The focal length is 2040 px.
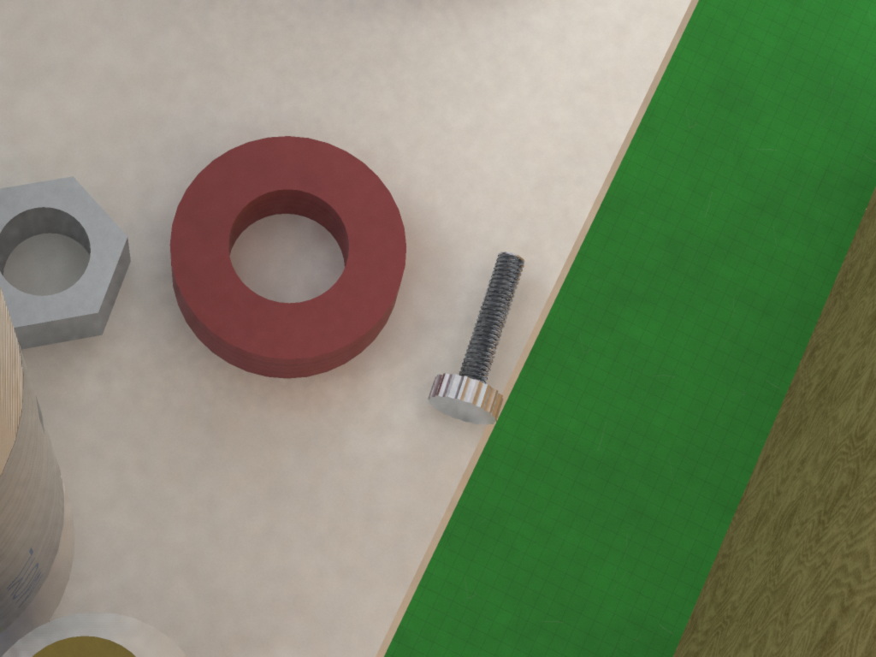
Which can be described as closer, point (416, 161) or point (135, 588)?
point (135, 588)

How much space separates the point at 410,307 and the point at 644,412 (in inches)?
26.98

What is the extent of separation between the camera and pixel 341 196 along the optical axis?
546mm

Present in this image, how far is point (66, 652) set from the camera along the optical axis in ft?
1.342

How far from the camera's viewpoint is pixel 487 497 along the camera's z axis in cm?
120.4

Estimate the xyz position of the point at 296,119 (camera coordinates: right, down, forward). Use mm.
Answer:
(-40, -59, 572)

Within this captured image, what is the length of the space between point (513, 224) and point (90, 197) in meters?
0.118

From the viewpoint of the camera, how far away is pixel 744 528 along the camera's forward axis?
1.153 metres

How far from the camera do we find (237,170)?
0.545 meters

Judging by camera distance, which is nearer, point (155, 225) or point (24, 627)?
point (24, 627)

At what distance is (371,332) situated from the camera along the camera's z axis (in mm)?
542

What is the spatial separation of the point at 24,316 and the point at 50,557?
0.075 metres

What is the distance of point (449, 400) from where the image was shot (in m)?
0.537

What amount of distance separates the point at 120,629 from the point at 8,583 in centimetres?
2.9

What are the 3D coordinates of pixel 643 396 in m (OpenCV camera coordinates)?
(0.125, 0.041, 1.232)

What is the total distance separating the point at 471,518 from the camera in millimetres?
1199

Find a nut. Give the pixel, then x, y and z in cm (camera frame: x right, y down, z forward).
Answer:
[79, 224], at (-9.4, -2.7, 53.7)

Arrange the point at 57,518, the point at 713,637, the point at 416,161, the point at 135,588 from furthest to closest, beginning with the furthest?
the point at 713,637 → the point at 416,161 → the point at 135,588 → the point at 57,518
